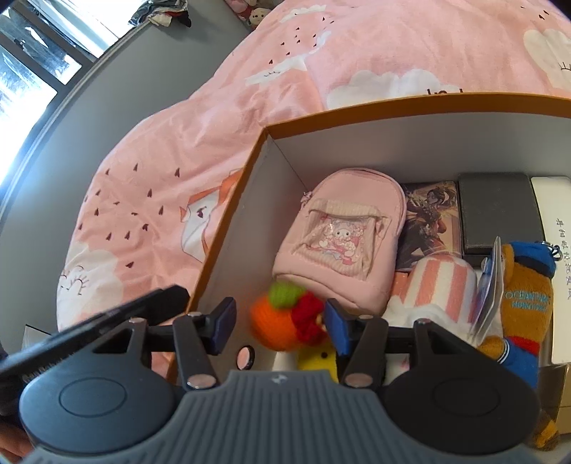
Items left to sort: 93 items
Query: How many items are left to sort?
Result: 93 items
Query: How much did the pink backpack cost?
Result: The photo can't tell me that.
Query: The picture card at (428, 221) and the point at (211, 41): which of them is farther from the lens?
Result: the point at (211, 41)
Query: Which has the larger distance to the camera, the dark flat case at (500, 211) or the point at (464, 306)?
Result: the dark flat case at (500, 211)
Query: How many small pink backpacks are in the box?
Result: There is one small pink backpack in the box.
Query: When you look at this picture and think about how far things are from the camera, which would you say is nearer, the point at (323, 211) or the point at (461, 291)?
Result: the point at (461, 291)
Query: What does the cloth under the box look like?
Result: It is pink with a pattern of pale shapes and darker line drawings.
